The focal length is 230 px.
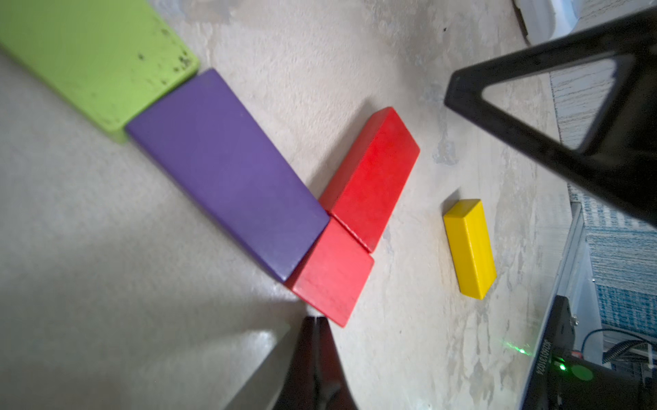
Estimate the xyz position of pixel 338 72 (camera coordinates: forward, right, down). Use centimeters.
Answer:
(11.0, 0.9, -5.7)

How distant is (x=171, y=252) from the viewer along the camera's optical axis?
71 mm

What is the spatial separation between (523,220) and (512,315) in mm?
94

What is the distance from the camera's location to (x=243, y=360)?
8.1 centimetres

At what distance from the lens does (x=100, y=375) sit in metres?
0.061

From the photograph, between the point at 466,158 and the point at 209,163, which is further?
the point at 466,158

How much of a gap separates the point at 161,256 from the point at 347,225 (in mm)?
63

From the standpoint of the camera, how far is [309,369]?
67 mm

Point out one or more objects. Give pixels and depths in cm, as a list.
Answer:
- purple block (227,169): 6.7 cm
- small red block (330,273): 8.6 cm
- lime green block (96,60): 5.2 cm

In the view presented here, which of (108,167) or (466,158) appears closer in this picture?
(108,167)

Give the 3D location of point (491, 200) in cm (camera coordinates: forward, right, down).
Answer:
(20.4, 15.3, 0.0)

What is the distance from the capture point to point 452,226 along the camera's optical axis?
156 millimetres

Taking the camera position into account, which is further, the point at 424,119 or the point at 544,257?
the point at 544,257

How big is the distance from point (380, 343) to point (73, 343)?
119mm

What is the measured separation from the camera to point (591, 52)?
0.286 feet

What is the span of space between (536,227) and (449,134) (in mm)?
205

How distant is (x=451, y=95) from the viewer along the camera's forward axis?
0.110 m

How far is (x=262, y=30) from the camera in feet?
0.295
